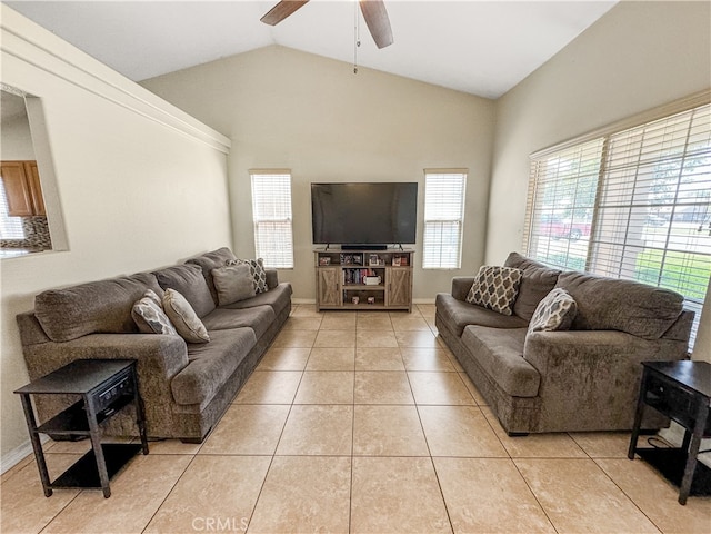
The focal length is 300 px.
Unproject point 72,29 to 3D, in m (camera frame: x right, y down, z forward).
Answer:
(-2.58, -2.17, 2.73)

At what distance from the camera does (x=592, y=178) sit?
2.62m

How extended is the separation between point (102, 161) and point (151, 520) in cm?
240

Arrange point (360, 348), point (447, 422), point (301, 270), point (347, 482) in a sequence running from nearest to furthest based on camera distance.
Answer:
1. point (347, 482)
2. point (447, 422)
3. point (360, 348)
4. point (301, 270)

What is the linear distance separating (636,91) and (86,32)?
470 centimetres

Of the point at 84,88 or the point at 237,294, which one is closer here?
the point at 84,88

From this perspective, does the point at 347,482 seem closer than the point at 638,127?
Yes

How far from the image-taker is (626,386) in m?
1.84

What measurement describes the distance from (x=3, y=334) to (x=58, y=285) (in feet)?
1.25

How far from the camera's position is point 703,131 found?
5.76 feet

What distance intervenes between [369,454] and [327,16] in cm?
399

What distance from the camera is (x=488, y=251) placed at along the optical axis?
14.8 ft

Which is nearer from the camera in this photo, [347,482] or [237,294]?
[347,482]

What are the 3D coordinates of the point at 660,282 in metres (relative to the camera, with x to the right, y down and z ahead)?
(2.05, 0.10, 2.01)

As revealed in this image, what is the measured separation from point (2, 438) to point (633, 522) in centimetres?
327

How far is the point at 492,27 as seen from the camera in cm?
269

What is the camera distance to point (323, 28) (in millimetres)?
3385

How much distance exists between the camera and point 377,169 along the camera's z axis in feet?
14.4

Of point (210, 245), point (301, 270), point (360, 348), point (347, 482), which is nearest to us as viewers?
point (347, 482)

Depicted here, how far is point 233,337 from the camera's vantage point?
2.33 m

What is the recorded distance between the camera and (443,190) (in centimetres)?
448

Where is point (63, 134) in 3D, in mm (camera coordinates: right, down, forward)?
(-1944, -885, 1994)

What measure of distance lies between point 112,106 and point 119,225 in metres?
0.94
